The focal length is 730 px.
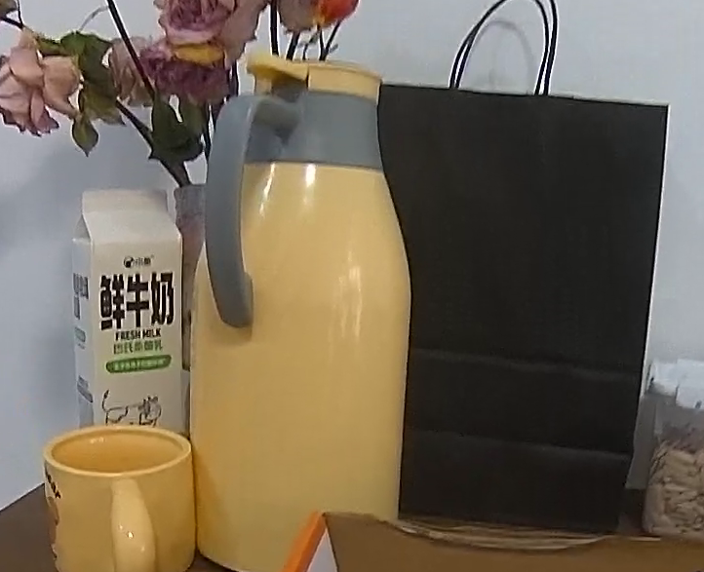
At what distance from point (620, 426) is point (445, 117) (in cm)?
26.8

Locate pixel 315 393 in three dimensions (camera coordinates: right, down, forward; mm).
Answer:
(-21, 61, 417)

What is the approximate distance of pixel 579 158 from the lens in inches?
20.00

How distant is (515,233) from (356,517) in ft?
0.850

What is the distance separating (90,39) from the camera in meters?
0.549

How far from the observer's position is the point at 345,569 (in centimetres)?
36.0

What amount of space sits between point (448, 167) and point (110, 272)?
26.0cm

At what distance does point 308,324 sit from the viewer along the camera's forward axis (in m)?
0.412

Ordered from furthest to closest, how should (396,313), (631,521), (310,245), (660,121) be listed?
1. (631,521)
2. (660,121)
3. (396,313)
4. (310,245)

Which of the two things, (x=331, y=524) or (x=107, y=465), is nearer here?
(x=331, y=524)

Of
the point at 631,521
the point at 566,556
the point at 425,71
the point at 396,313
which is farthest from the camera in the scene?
the point at 425,71

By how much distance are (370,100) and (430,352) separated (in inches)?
7.84

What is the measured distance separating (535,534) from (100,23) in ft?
2.127

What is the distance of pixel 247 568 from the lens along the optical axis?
0.421 meters

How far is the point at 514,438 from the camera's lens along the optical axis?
1.740 feet

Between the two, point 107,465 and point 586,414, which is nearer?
point 107,465

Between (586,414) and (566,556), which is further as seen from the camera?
(586,414)

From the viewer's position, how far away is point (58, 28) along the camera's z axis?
28.25 inches

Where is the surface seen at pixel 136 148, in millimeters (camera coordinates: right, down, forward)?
(-217, -142, 707)

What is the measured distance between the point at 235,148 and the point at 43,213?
0.455m

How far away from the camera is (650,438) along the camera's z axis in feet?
1.770

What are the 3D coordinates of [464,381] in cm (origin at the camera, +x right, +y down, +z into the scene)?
(8.4, 7.1, 53.9)

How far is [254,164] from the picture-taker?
0.433 metres
